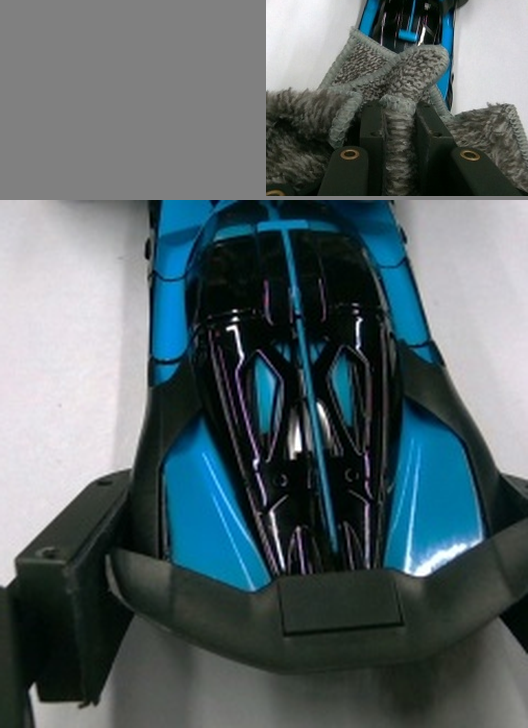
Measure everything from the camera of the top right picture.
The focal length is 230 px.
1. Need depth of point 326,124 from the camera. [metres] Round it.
roughly 0.09 metres
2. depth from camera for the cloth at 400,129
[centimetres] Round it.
roughly 9 centimetres
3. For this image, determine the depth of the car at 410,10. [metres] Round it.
roughly 0.15 metres
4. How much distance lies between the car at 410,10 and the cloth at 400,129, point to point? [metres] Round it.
roughly 0.10 metres
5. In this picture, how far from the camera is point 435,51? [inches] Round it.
roughly 4 inches
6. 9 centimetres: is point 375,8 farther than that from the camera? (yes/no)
yes
